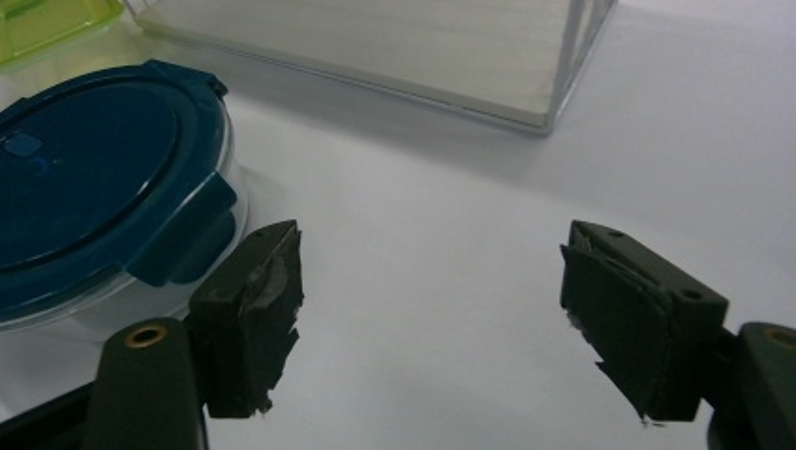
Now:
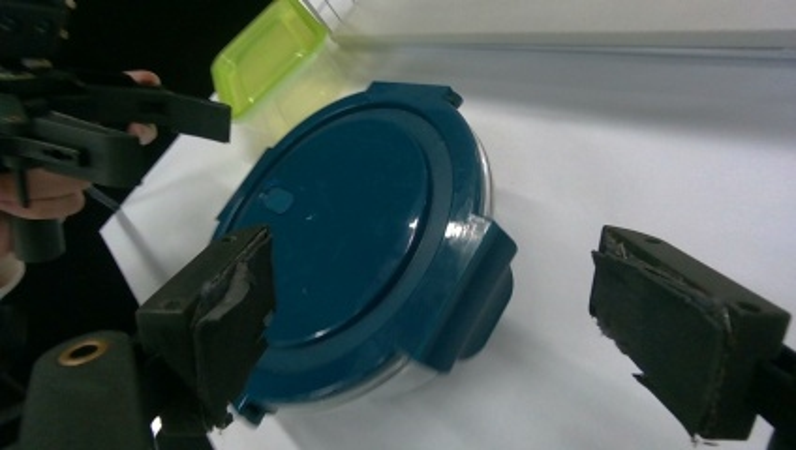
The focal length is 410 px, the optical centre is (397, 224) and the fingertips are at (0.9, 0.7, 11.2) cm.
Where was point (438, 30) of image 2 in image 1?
[237, 39]
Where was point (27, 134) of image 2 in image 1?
out of view
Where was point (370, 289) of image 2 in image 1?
[101, 220]
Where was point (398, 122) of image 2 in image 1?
[164, 95]
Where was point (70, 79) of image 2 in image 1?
out of view
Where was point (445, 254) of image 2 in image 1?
[172, 193]
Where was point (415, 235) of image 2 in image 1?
[151, 181]
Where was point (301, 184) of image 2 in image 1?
[52, 133]
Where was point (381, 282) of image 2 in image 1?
[111, 215]
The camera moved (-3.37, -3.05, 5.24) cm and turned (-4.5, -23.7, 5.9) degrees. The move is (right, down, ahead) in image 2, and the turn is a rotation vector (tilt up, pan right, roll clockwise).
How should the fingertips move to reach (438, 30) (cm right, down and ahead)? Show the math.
Match in image 1: (237, 39)
Lens distortion: small
Without the rotation = (237, 39) rotated by (4.5, 23.7, -5.9) degrees = (393, 23)
Parallax in x = 393 - 438 = -45 px
Pixels from centre = 393 - 397 = -4 px
Depth = (focal length * move right - pixels from centre * move ahead) / parallax = (410 * (-3.37) - (-4) * 5.24) / (-45) = (-1381.7 - (-20.96)) / (-45) = -1360.74 / (-45) = 30.2 cm
Right of the camera = (x - centre x) * depth / focal length = (438 - 397) * 30.2 / 410 = 3.0 cm
Down from the camera = (y - centre y) * depth / focal length = (30 - 224) * 30.2 / 410 = -14.3 cm
Offset = (right, down, depth) - fingertips = (3.0, -14.3, 30.2) - (0.9, 0.7, 11.2) = (2.1, -15.0, 19.0) cm
Between the fingers? no
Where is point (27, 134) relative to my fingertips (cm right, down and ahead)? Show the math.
Match in image 1: out of view, so can't triangulate
Depth by eye: about 18.0 cm
Right of the camera: about -16.4 cm
Down from the camera: about -4.0 cm
Offset = (right, down, depth) - fingertips = (-16.4, -4.0, 18.0) - (0.9, 0.7, 11.2) = (-17.3, -4.7, 6.8) cm
Between the fingers? no
